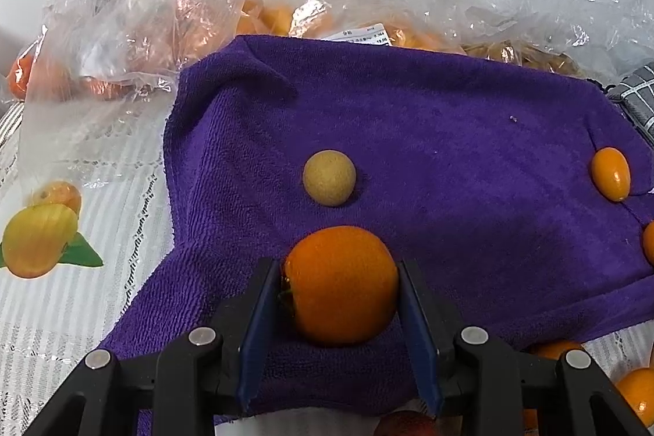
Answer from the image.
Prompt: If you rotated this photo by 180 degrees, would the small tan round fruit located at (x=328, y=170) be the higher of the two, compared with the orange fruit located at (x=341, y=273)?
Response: no

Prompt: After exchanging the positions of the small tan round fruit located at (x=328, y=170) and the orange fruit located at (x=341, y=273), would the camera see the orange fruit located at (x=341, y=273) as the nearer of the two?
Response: no

